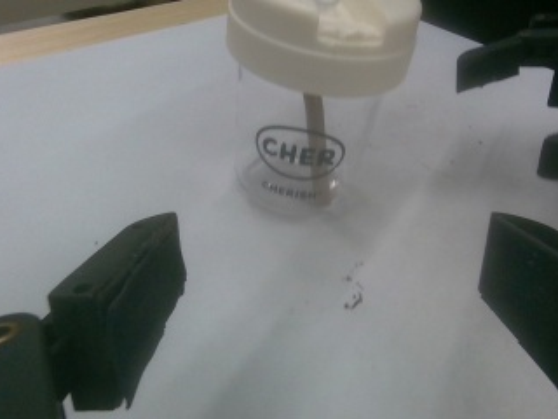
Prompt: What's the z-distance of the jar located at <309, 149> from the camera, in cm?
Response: It's 17.7 cm away.

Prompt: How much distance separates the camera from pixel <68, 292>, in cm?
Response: The depth is 6.2 cm.

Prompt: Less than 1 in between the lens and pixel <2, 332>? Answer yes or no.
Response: no

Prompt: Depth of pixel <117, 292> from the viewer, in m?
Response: I'd estimate 0.067 m.

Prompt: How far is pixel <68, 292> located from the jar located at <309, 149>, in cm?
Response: Around 13.1 cm.

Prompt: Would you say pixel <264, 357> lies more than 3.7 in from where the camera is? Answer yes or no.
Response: yes

